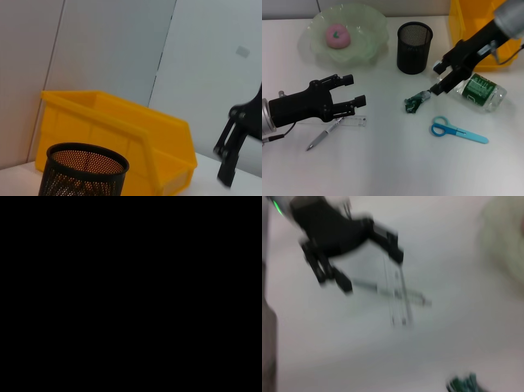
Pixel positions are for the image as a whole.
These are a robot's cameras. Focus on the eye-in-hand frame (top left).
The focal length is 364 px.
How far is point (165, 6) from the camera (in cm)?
87.4
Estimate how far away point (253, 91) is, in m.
0.855
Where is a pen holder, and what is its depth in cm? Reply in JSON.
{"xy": [81, 181], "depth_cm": 32.9}
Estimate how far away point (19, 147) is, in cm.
54.7
